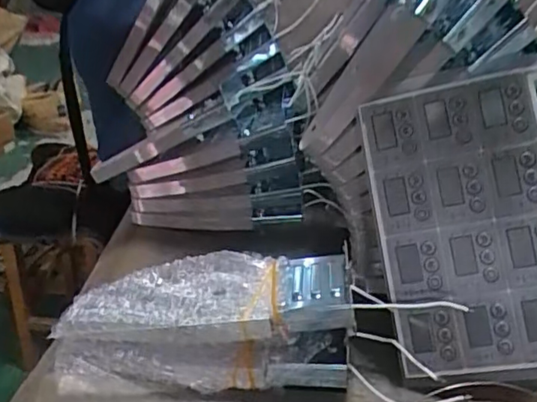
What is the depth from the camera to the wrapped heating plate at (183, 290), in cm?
34.7
